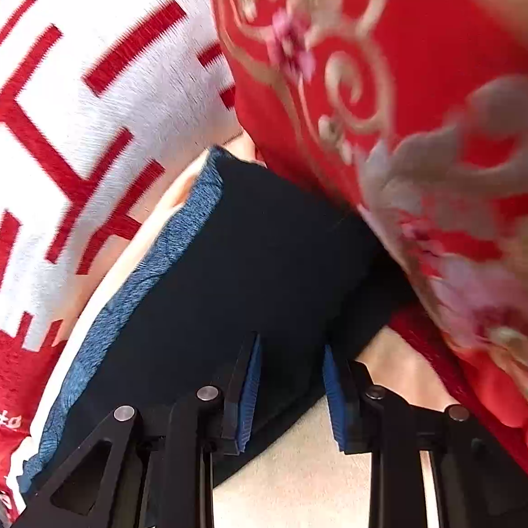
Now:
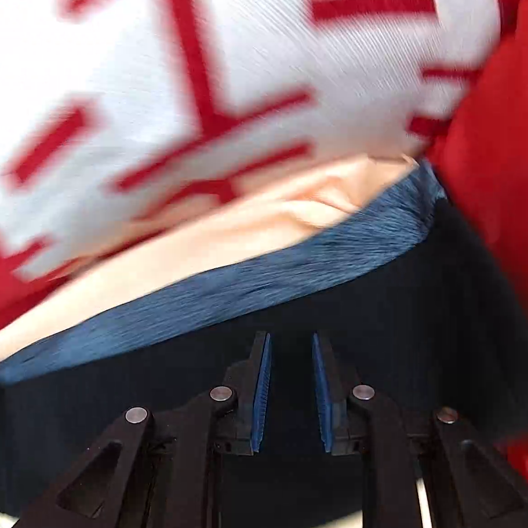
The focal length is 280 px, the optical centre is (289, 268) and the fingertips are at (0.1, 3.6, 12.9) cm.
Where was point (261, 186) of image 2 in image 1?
[149, 210]
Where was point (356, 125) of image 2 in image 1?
[181, 129]
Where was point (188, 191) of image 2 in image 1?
[98, 239]
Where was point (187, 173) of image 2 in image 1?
[87, 228]
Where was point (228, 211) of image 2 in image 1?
[138, 237]
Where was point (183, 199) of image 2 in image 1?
[99, 246]
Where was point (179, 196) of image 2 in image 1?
[95, 246]
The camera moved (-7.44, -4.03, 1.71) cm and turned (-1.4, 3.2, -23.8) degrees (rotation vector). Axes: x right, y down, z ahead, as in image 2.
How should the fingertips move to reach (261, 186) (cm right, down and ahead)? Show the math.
In image 1: (149, 210)
Lens distortion: too large to triangulate
Depth by eye ≈ 16.5 cm
Right of the camera ≈ -1.7 cm
Down from the camera ≈ -5.0 cm
From the fingertips = (right, down, depth) - fingertips = (-1.7, -5.0, 16.5) - (0.1, 3.6, 12.9) = (-1.8, -8.6, 3.6) cm
Between the fingers? no
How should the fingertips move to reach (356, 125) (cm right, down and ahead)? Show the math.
In image 1: (181, 129)
Lens distortion: too large to triangulate
Depth by eye ≈ 13.9 cm
Right of the camera ≈ 3.8 cm
Down from the camera ≈ -8.0 cm
From the fingertips = (right, down, depth) - fingertips = (3.8, -8.0, 13.9) - (0.1, 3.6, 12.9) = (3.7, -11.6, 1.0) cm
Between the fingers? no
